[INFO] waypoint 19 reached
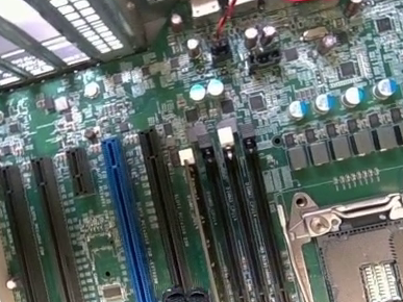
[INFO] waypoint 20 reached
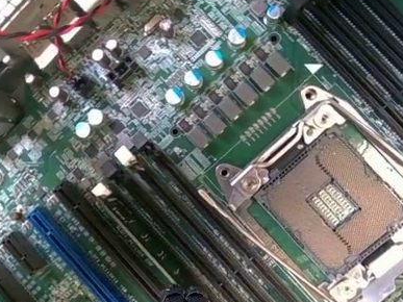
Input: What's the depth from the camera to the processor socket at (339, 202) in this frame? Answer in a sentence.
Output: The photo places the processor socket at (339, 202) at a depth of 0.21 m.
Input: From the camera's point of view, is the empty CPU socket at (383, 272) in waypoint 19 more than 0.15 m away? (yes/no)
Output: yes
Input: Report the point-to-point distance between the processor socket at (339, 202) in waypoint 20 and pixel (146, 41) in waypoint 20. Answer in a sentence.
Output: Measured point to point, the processor socket at (339, 202) in waypoint 20 and pixel (146, 41) in waypoint 20 are 0.13 m apart.
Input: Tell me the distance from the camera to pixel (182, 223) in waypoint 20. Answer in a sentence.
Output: Pixel (182, 223) in waypoint 20 lies at roughly 0.21 m from the camera.
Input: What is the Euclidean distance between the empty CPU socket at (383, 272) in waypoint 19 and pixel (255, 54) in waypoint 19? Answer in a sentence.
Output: Measured in 3D, the distance from the empty CPU socket at (383, 272) in waypoint 19 to pixel (255, 54) in waypoint 19 is 0.12 m.
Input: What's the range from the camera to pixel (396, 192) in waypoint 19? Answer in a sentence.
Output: Pixel (396, 192) in waypoint 19 has a depth from the camera of 0.21 m.
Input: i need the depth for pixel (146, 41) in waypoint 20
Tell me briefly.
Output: The depth of pixel (146, 41) in waypoint 20 is 0.21 m.
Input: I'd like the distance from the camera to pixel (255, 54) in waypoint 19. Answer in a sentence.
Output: The range from the camera to pixel (255, 54) in waypoint 19 is 0.21 m.
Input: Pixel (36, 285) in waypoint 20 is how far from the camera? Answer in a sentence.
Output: From the lens, pixel (36, 285) in waypoint 20 is about 0.21 m away.
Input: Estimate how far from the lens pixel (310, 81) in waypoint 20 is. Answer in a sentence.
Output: The camera is separated from pixel (310, 81) in waypoint 20 by 0.21 m.
